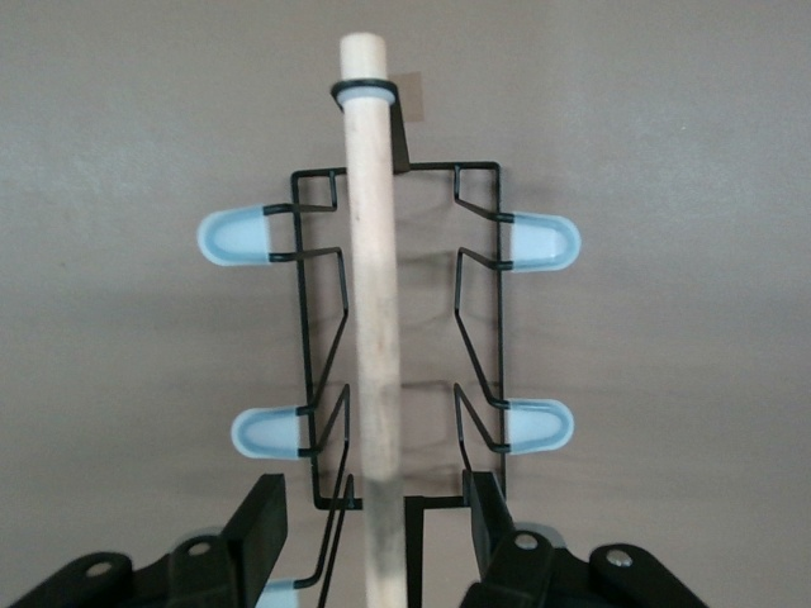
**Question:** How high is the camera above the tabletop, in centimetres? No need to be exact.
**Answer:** 32

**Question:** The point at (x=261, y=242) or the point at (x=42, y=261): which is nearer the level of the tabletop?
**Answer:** point at (x=42, y=261)

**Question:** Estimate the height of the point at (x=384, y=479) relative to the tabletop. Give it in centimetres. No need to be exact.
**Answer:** 18

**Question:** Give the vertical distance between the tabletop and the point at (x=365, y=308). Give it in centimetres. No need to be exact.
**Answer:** 18

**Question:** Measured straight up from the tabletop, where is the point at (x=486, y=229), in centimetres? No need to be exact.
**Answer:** 0

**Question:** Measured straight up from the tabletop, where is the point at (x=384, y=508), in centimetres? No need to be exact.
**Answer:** 17

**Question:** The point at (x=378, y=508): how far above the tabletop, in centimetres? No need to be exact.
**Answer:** 18

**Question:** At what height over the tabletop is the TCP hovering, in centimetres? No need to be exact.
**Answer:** 17

